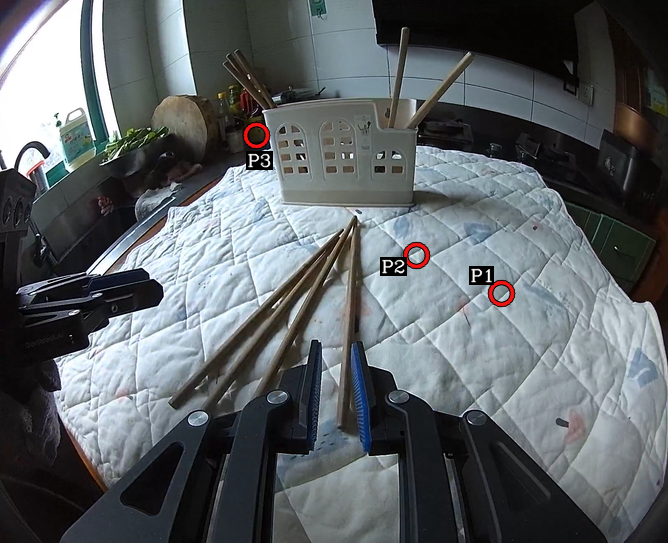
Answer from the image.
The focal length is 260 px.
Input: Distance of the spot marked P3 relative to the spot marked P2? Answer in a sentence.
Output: The spot marked P2 and the spot marked P3 are 82 cm apart.
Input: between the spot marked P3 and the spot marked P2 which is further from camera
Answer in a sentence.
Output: Out of the spot marked P3 and the spot marked P2, the one further from the camera is the spot marked P3.
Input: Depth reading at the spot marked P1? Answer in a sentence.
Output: In camera coordinates, the spot marked P1 has a depth of 20 cm.
